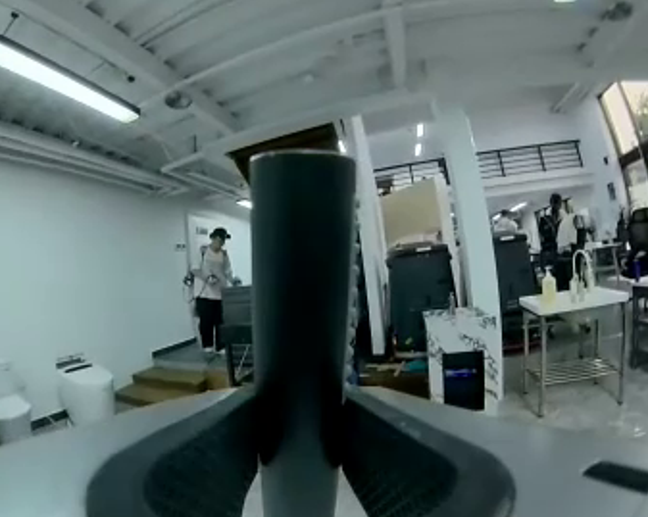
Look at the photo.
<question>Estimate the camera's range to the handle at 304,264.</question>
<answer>About 2.8 inches.</answer>
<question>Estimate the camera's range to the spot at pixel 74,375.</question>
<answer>About 77.4 inches.</answer>
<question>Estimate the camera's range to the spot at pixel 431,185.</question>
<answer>About 143.4 inches.</answer>
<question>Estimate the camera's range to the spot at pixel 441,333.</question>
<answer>About 72.4 inches.</answer>
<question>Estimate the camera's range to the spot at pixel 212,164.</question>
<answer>About 139.5 inches.</answer>
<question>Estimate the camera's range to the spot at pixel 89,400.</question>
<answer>About 74.6 inches.</answer>
